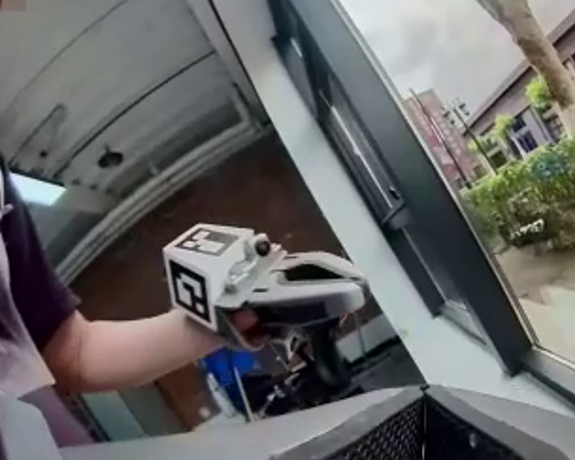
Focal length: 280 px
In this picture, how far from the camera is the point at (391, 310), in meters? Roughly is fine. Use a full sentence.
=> The distance from the camera to the point at (391, 310) comes out to 1.5 meters.
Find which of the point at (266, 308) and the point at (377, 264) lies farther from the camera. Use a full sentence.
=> Of the point at (266, 308) and the point at (377, 264), the one farther from the camera is the point at (377, 264).
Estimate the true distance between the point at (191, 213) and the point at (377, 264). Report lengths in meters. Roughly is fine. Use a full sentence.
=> The vector from the point at (191, 213) to the point at (377, 264) has a length of 1.9 meters.
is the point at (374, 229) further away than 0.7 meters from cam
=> yes
